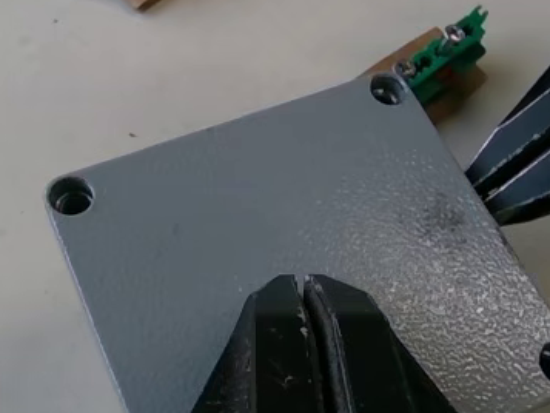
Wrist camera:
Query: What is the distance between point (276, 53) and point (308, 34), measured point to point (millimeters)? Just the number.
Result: 14
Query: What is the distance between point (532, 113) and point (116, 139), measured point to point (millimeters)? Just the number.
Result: 110
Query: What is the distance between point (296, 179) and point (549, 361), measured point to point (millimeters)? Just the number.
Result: 55
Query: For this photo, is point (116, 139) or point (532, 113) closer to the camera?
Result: point (532, 113)
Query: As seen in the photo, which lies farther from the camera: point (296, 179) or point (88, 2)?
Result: point (88, 2)
